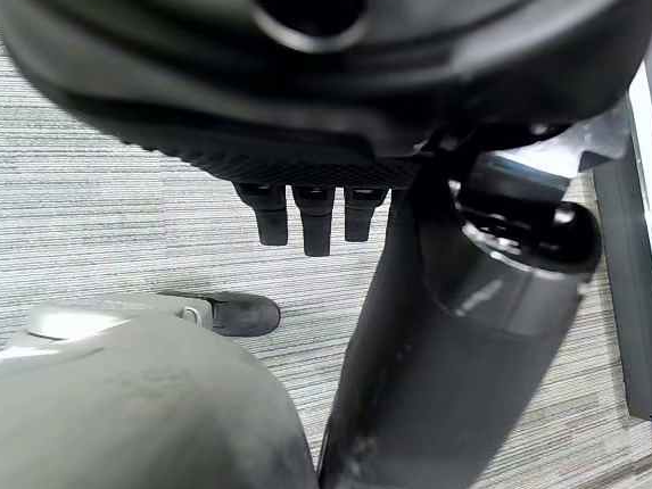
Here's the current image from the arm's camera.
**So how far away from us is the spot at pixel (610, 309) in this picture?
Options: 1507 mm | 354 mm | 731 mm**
731 mm

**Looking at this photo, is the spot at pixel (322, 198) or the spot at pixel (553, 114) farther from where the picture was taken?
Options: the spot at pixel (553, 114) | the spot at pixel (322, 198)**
the spot at pixel (322, 198)

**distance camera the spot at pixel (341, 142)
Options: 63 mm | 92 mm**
63 mm

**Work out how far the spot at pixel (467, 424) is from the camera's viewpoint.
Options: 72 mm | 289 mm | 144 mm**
72 mm

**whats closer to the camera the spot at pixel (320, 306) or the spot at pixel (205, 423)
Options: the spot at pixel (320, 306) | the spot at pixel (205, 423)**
the spot at pixel (205, 423)

